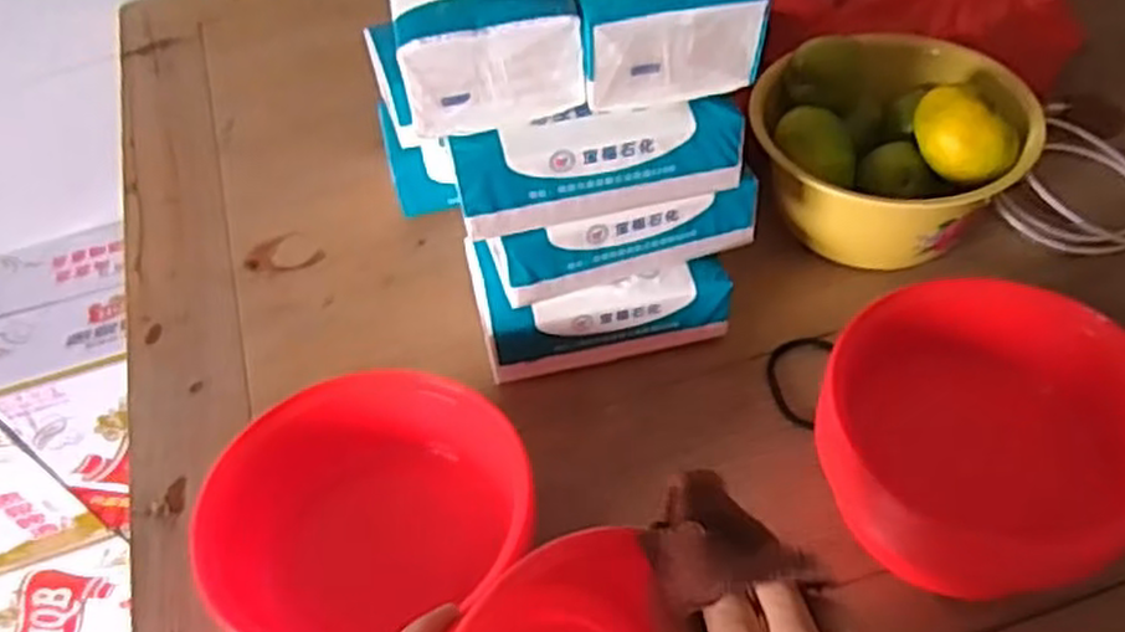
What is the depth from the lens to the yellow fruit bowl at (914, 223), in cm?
63.0
